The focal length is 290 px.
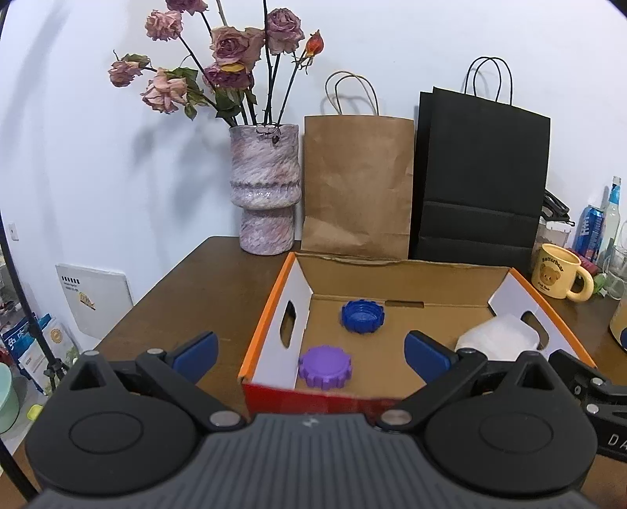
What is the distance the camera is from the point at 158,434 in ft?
0.158

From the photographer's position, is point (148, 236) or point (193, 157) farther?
point (148, 236)

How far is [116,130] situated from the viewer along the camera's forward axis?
0.576 m

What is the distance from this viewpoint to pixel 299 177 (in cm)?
51.9

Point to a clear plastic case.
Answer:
(498, 343)

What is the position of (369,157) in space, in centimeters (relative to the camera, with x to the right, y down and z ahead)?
(10.3, -18.4, 48.9)

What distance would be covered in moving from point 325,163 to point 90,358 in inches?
19.77

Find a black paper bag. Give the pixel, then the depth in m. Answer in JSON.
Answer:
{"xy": [480, 184], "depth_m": 0.432}

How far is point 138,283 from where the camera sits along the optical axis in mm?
770

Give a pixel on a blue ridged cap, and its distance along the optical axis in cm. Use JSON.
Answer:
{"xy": [363, 316], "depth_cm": 34.3}

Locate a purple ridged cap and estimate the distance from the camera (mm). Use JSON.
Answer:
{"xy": [324, 367], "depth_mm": 266}

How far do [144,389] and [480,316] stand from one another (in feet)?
1.368

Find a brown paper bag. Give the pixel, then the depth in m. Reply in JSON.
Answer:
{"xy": [359, 184], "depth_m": 0.507}

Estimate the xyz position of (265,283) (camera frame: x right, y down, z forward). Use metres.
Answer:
(-0.072, 0.035, 0.453)

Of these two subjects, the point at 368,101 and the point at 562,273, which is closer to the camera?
the point at 562,273

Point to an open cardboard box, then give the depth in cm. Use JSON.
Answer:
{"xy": [396, 270], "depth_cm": 38.1}

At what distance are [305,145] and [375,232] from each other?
20.8cm

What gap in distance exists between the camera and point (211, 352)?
125 mm

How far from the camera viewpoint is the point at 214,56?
31.0cm

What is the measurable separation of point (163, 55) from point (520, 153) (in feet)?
2.516

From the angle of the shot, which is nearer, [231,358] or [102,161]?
[231,358]

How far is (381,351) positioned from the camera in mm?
315

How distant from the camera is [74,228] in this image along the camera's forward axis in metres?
0.725
